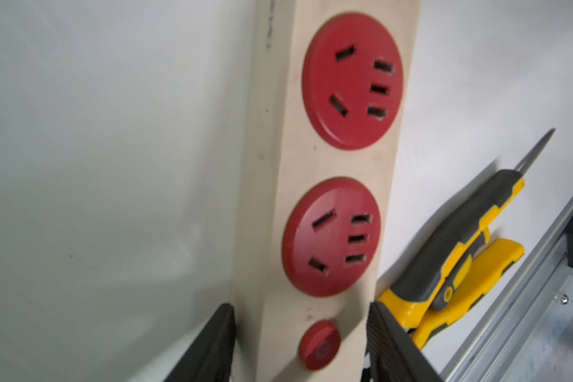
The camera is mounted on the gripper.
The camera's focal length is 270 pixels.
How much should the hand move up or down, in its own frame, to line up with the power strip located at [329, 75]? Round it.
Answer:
8 cm up
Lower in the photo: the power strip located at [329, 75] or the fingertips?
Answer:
the fingertips
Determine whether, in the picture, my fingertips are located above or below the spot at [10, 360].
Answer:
above
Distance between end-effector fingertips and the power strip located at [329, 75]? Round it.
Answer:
8 cm
